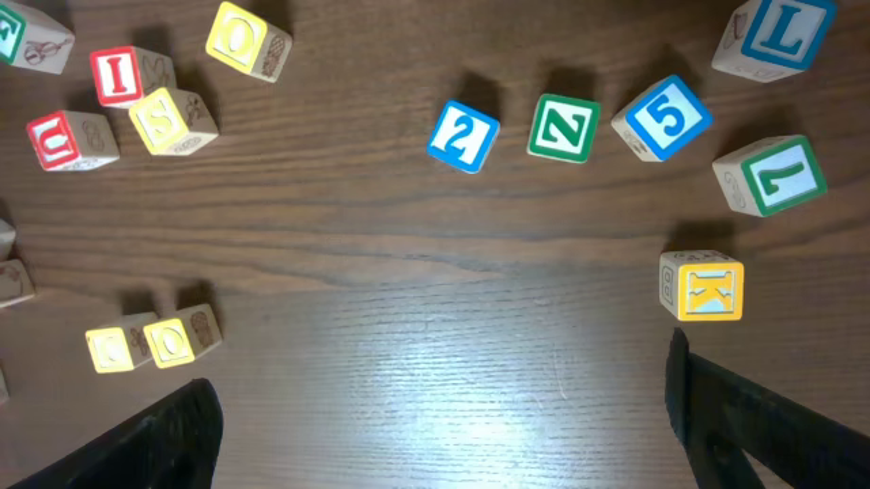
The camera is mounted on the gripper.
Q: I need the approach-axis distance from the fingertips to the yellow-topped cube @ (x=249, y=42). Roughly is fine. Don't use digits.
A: nineteen centimetres
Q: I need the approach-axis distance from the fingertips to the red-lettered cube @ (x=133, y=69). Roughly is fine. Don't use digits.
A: twenty centimetres
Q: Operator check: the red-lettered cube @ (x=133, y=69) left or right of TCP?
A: left
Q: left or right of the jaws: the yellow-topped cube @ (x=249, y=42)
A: left
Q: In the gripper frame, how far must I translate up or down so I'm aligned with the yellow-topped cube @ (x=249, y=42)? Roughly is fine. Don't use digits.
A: up by seven centimetres
